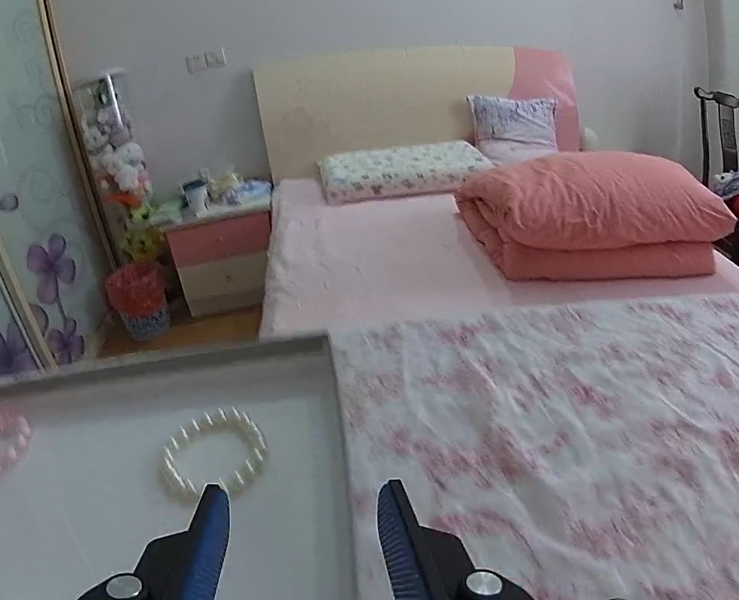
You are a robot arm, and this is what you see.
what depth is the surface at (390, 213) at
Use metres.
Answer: 1.59 m
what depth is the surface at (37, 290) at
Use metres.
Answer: 1.46 m
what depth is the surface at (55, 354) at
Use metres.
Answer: 1.52 m
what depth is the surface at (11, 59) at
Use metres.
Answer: 1.32 m
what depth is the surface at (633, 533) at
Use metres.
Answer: 0.19 m
